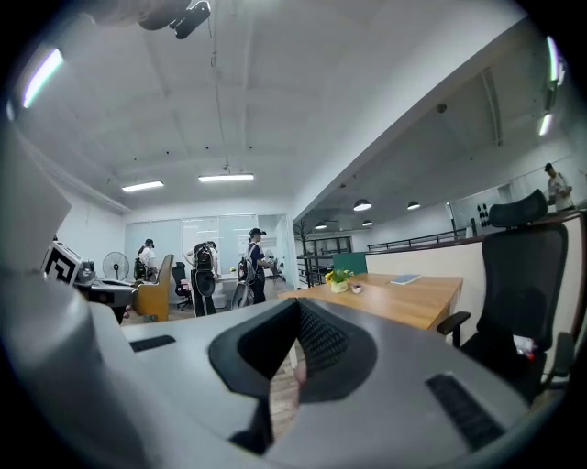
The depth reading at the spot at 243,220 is 12.5 ft.
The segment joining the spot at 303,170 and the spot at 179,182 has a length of 12.3 ft.
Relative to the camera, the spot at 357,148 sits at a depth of 4.9 ft.
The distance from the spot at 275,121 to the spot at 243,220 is 8.7 ft.
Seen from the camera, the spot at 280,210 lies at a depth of 13.7 ft.
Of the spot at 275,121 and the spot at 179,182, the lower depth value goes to the spot at 275,121.
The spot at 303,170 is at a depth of 10.7 ft.
